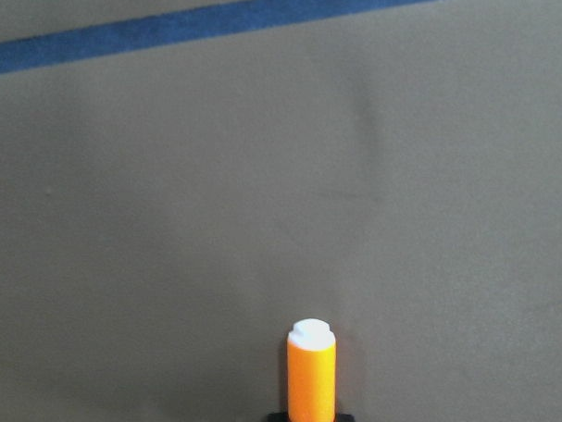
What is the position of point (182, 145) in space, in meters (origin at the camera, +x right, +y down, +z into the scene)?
(-0.033, -0.022, 0.146)

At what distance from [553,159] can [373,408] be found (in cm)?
10.8

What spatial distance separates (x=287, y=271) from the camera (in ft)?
0.494

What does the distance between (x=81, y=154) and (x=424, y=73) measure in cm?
11.9

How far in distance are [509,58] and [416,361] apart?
0.360ft

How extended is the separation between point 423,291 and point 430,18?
0.093 m

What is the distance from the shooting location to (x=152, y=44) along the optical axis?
5.62 inches

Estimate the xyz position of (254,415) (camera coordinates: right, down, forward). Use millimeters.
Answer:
(-10, 74, 155)

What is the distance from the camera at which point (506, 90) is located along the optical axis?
146mm

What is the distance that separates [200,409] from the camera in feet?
0.508

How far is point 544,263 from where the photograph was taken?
152mm

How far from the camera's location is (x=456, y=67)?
145 millimetres

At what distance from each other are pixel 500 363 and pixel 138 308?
0.131m

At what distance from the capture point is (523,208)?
150 millimetres

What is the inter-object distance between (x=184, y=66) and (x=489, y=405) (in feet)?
0.530

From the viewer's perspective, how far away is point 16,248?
0.148 meters

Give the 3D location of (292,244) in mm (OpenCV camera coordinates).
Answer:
(4, 12, 150)

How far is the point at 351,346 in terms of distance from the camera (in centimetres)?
15.3
